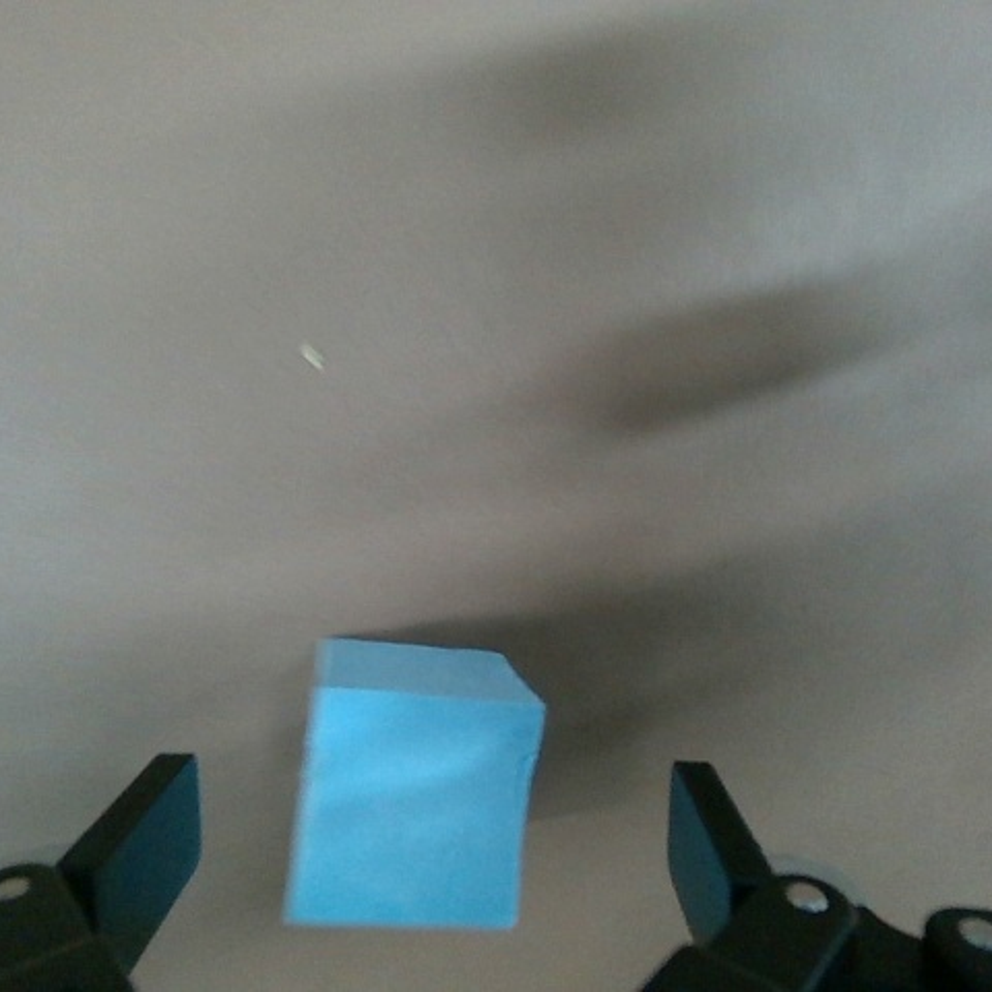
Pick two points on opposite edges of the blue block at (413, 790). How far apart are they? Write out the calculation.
Actual size ≈ 5.3 cm
Endpoints: (302, 776), (527, 806)
Size in pixels = √((527 - 302)² + (806 - 776)²) = 227 px
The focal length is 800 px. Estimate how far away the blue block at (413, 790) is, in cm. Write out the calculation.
Depth = focal length × actual size / size in pixels = 800 × 5.3 / 227 = 18.7 cm
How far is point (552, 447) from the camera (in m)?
0.26
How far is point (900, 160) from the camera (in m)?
0.28
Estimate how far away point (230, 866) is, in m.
0.25
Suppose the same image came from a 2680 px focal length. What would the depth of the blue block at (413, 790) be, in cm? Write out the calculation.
Depth = focal length × actual size / size in pixels = 2680 × 5.3 / 227 = 62.6 cm
